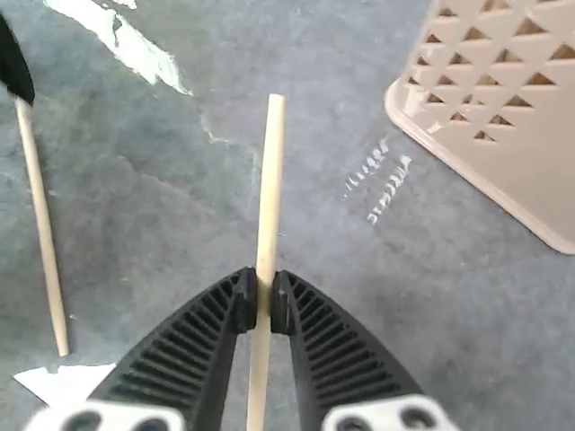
The camera sees the spot at (335, 46) at a depth of 26 centimetres.
The distance between the lens and the spot at (435, 211) is 23 centimetres.
In this image, the depth of the spot at (349, 100) is roughly 25 centimetres.
The picture puts the spot at (517, 306) at a depth of 21 centimetres.
A string stretched from the spot at (121, 141) to the spot at (435, 211) would measure 19 centimetres.
From where the picture was taken, the spot at (557, 372) is about 21 centimetres away.
Going straight from the spot at (517, 306) to the spot at (557, 372) covers 4 centimetres.
